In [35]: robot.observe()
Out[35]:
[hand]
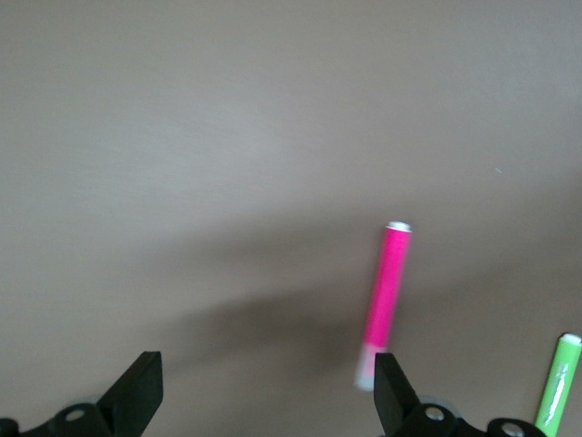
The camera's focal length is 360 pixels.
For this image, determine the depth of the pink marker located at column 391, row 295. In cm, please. 28.3 centimeters
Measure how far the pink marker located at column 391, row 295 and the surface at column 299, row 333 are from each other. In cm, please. 7.8 centimeters
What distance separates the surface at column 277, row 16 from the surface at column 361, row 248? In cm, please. 17.9 centimeters
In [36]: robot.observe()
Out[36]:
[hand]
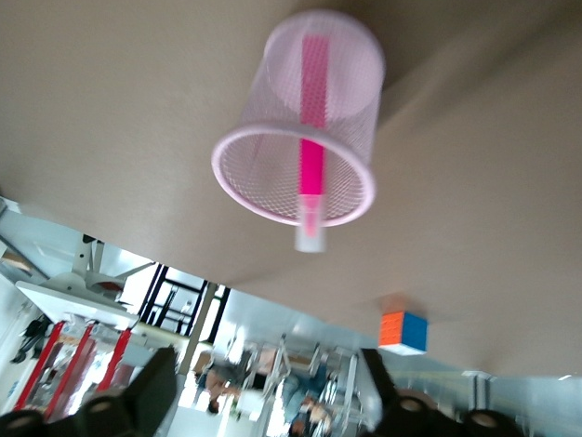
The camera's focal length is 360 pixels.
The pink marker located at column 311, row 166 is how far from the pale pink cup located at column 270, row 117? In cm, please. 5.5 centimeters
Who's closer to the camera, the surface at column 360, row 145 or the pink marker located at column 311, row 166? the surface at column 360, row 145
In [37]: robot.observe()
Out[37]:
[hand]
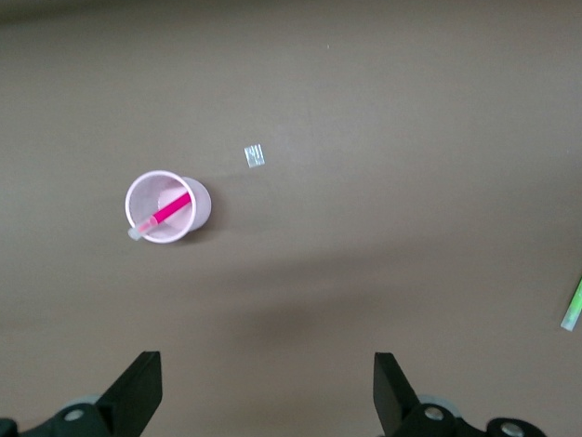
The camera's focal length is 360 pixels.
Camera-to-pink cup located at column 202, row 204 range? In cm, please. 49.1 centimeters
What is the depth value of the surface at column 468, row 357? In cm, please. 55.7 centimeters
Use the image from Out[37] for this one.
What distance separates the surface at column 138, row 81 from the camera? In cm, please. 52.2 centimeters
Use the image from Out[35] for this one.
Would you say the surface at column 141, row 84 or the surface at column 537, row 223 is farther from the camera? the surface at column 537, row 223
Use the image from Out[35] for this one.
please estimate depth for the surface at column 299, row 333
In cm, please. 28.1 centimeters
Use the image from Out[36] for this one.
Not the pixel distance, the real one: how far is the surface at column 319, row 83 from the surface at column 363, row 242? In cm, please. 29.8 centimeters
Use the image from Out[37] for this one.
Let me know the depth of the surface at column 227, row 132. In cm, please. 52.7 centimeters
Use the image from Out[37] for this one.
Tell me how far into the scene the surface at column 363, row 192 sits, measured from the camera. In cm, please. 53.3 centimeters
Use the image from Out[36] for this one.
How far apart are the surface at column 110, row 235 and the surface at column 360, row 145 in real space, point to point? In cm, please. 59.9 centimeters
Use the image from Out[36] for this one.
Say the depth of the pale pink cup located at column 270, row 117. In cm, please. 18.4 centimeters
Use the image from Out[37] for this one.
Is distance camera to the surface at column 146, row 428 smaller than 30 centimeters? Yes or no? no
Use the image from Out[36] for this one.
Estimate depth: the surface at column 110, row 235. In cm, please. 65.3 centimeters
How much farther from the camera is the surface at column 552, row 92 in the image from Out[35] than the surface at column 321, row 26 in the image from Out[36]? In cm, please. 7.6 centimeters
